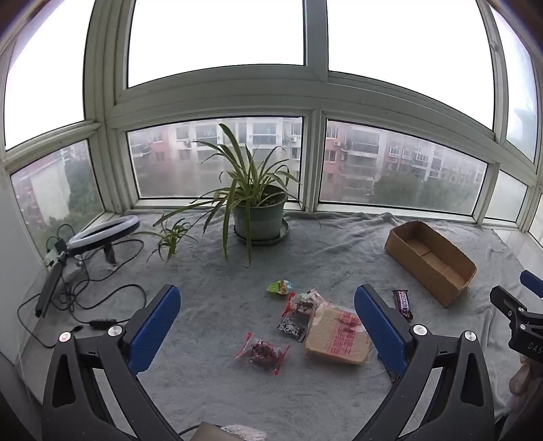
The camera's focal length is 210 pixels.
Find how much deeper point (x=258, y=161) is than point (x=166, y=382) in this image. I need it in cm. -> 40.9
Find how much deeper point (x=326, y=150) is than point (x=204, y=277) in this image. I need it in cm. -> 16.6
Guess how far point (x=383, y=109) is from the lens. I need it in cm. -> 44.6
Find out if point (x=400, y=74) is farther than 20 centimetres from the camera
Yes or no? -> Yes
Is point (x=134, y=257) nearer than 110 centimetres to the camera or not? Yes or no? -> Yes
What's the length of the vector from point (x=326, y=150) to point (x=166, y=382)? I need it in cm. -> 68.9
